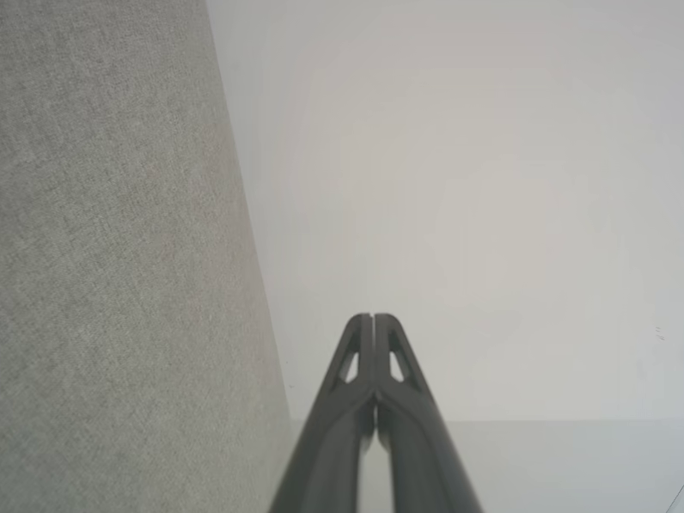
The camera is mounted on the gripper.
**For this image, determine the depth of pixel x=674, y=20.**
35.0 cm

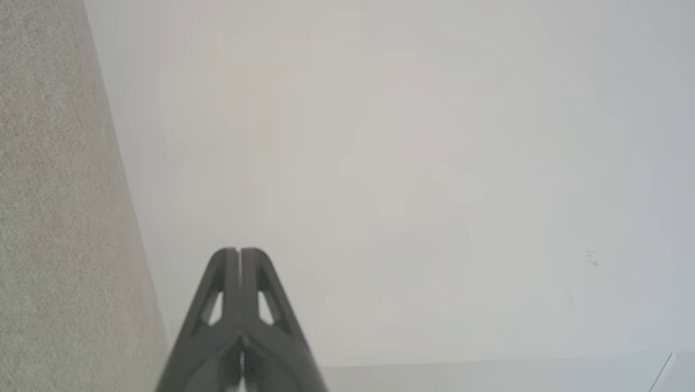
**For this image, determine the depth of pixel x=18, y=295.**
21.4 cm

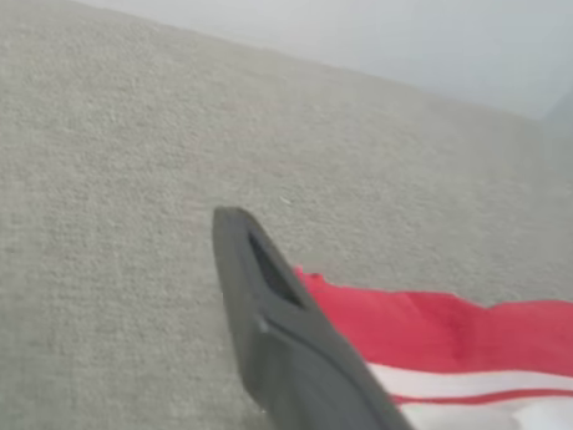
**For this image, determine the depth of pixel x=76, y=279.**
20.5 cm

